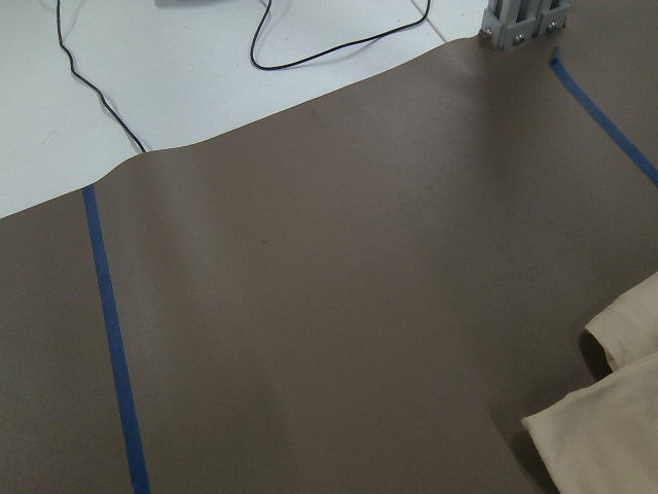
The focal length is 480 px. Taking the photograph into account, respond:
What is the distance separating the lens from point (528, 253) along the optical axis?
12.81 inches

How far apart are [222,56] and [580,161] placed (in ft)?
1.460

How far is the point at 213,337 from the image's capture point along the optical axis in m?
0.323

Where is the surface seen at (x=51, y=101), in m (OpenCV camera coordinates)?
(-0.353, -0.189, 0.607)

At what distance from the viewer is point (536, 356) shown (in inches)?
11.55

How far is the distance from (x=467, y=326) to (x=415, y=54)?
0.383 m

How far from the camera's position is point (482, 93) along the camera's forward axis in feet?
1.302

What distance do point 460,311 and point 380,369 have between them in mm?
65

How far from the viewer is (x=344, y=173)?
37.5 centimetres

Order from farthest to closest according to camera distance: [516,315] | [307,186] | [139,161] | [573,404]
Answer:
[139,161]
[307,186]
[516,315]
[573,404]

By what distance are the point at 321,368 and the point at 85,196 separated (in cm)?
24.6

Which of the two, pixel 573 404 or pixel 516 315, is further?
pixel 516 315

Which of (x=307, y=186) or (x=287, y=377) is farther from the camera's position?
(x=307, y=186)

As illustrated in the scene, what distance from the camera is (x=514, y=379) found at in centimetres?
28.9

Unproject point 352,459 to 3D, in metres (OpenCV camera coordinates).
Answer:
(0.013, 0.122, 0.278)

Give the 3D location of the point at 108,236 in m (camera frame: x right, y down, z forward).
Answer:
(-0.172, -0.011, 0.372)

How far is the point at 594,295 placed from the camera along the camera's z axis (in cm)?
30.7

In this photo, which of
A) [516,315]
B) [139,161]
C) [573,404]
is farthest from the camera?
[139,161]

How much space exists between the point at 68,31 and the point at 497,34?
0.587 m

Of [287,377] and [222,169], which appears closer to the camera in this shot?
[287,377]

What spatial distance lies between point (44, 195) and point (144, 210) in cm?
23.1

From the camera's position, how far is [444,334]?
0.306 meters

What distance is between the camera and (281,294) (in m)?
0.332
